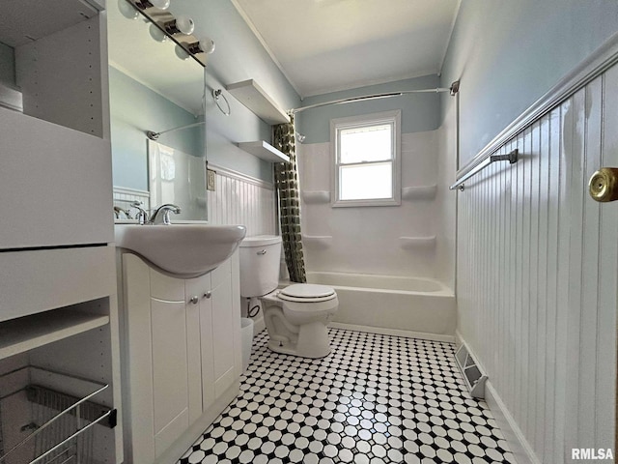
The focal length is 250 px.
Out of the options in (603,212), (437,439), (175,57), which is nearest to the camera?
(603,212)

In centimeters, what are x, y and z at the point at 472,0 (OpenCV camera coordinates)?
(99, -140, 154)

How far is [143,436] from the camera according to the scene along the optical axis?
2.61 feet

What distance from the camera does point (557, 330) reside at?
0.74m

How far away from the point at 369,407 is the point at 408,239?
179 centimetres

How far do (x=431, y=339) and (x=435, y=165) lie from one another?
65.5 inches

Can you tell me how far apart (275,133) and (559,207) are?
7.04 ft

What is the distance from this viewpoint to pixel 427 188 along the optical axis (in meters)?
2.56

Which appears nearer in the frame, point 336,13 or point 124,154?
point 124,154

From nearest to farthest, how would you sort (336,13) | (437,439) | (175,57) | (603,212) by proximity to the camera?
(603,212) < (437,439) < (175,57) < (336,13)

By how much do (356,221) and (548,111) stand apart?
2.09 meters

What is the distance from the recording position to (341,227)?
9.48 ft

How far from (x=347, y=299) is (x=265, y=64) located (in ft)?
6.96

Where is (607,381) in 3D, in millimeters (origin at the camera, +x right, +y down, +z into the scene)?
(676, 337, 576)

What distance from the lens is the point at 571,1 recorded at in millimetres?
707

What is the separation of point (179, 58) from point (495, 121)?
167 cm

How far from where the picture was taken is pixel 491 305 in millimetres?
1236

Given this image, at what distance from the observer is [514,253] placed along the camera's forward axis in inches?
39.5

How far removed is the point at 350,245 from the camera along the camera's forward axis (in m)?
2.87

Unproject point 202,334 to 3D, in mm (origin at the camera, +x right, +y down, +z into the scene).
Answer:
(-441, 425, 1052)

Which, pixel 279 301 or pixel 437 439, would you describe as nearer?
pixel 437 439

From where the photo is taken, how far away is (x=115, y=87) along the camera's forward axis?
1047mm

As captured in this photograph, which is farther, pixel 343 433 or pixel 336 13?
pixel 336 13
